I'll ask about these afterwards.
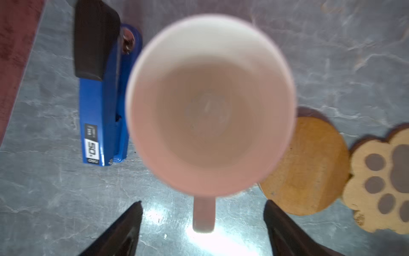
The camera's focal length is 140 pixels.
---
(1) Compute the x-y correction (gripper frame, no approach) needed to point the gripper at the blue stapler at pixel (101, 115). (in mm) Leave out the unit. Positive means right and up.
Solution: (-95, +35)
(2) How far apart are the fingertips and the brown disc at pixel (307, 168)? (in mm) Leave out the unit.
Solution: 144
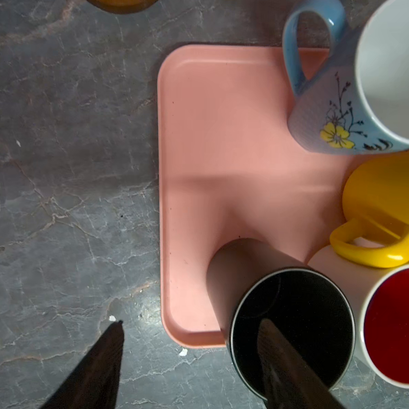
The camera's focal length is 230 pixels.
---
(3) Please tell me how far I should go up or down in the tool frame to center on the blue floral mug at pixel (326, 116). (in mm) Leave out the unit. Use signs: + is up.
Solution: +66
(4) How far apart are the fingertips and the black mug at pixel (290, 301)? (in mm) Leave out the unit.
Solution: 156
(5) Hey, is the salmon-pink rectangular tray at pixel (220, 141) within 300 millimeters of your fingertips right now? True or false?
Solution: true
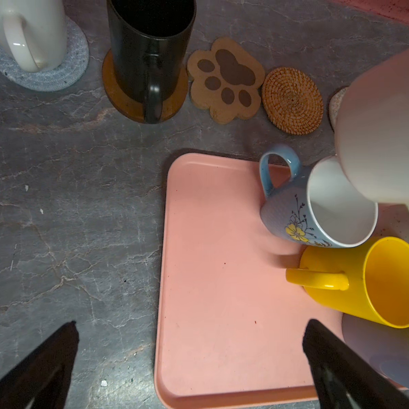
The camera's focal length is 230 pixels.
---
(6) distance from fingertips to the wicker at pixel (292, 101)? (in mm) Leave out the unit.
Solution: 363
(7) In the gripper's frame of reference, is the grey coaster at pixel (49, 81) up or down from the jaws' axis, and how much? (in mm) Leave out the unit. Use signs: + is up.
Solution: +85
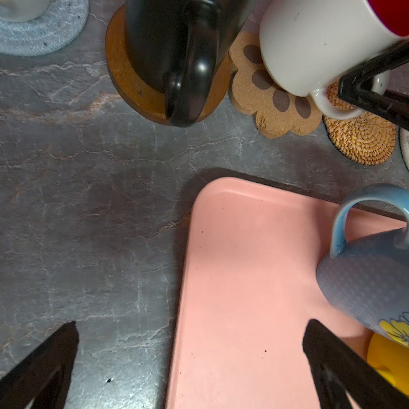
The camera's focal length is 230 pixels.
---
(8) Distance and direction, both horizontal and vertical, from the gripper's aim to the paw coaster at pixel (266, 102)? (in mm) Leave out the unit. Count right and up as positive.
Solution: (+76, +68)
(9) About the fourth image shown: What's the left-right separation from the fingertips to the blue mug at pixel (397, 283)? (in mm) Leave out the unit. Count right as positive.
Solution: +127
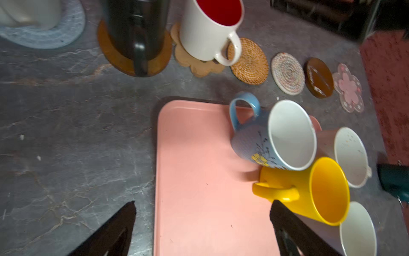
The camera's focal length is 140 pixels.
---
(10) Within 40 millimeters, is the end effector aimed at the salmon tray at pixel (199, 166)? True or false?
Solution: false
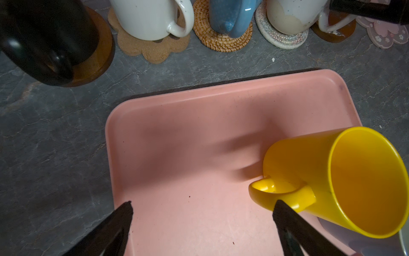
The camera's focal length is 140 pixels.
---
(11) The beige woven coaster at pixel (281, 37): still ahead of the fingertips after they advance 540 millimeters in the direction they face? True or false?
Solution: false
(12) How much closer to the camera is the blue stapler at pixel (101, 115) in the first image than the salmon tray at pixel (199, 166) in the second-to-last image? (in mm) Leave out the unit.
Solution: 99
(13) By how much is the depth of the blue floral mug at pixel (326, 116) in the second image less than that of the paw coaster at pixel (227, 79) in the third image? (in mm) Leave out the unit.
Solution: 172
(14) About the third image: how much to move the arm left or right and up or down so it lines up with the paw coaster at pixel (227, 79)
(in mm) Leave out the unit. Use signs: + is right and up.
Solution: (+57, +87)
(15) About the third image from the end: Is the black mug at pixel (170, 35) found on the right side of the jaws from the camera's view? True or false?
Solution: false
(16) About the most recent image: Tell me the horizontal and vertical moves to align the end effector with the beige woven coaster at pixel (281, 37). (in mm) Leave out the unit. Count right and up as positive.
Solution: (+142, +105)
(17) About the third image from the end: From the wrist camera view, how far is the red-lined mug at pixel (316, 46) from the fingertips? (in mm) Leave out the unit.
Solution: 193
